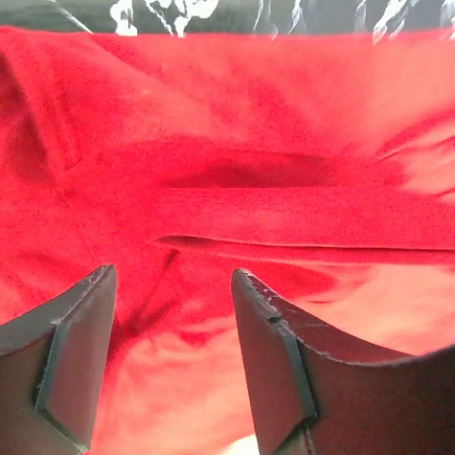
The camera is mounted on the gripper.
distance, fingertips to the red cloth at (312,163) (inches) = 4.8
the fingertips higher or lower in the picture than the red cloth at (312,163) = lower
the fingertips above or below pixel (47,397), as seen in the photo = above
